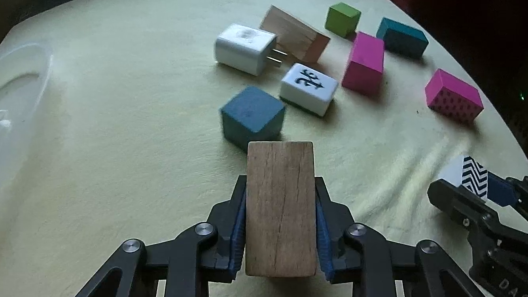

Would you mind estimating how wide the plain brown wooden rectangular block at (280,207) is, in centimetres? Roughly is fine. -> 3
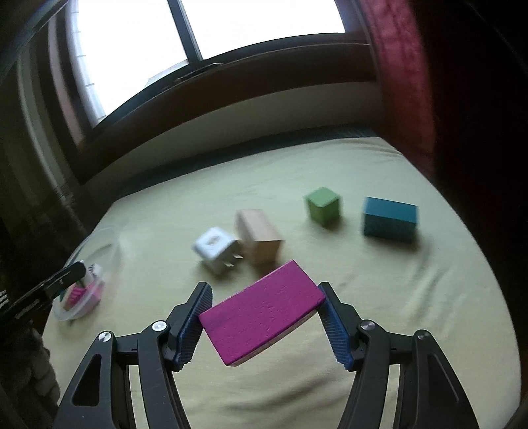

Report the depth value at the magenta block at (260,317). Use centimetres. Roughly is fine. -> 8
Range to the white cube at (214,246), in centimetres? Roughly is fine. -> 19
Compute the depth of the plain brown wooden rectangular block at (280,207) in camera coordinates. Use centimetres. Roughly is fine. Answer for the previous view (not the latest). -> 9
